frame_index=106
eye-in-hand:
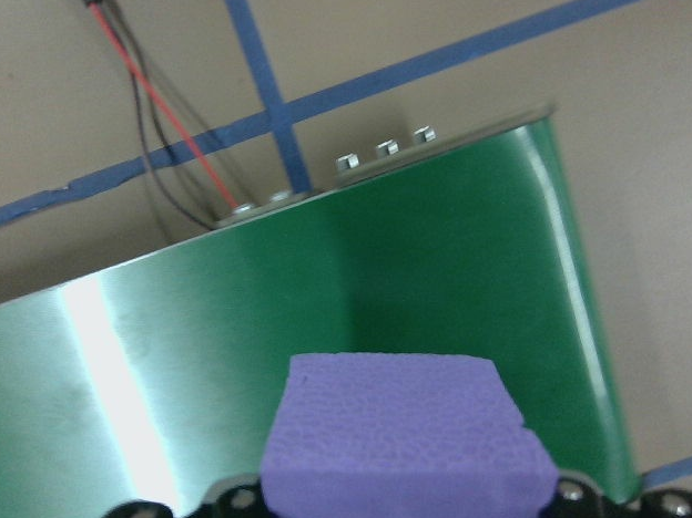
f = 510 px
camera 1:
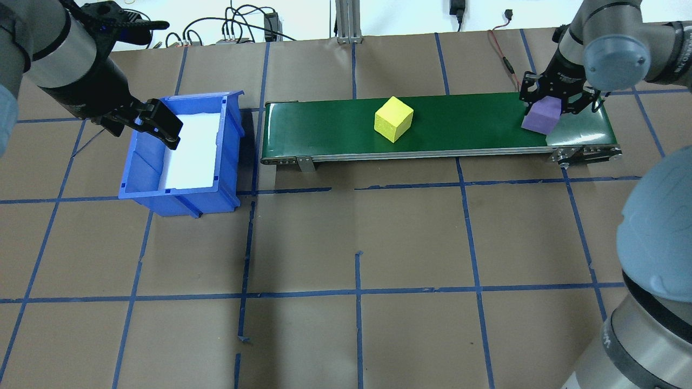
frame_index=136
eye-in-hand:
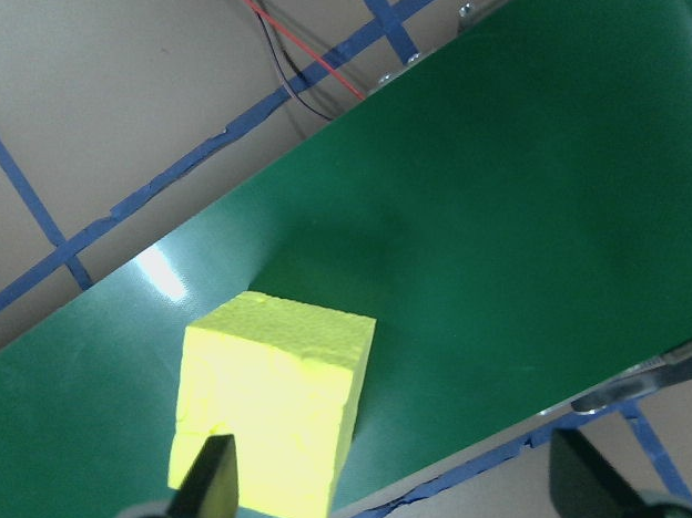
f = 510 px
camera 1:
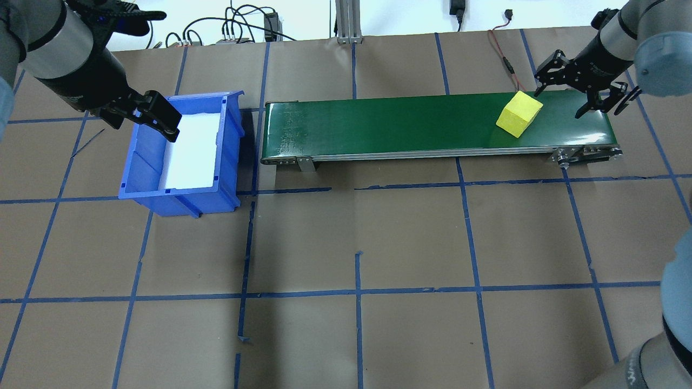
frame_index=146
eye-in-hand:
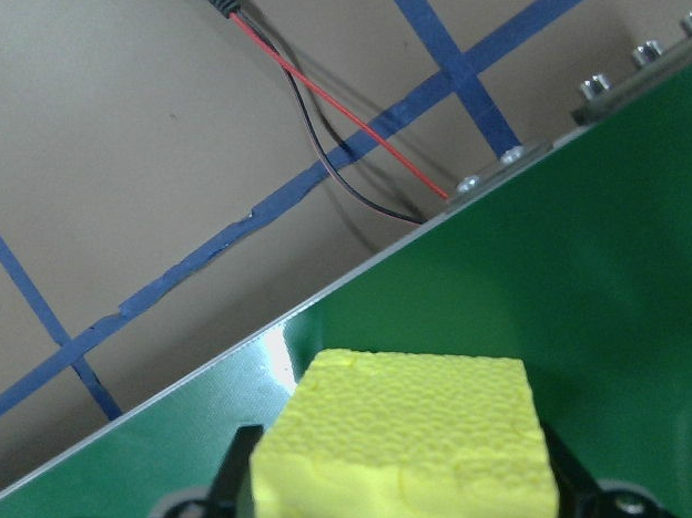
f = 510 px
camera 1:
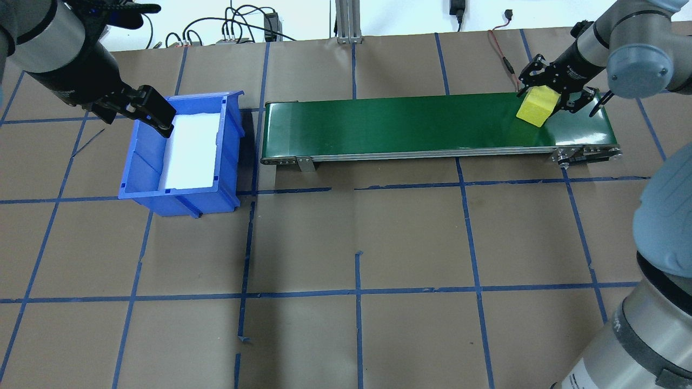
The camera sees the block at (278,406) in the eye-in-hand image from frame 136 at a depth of 17 cm.
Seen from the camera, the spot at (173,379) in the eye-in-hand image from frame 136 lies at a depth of 24 cm.
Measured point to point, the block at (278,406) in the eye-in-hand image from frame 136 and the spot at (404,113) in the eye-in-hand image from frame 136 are 12 cm apart.
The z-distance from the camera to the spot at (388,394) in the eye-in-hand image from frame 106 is 13 cm.
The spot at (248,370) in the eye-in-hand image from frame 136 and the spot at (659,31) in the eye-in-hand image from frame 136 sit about 19 cm from each other.
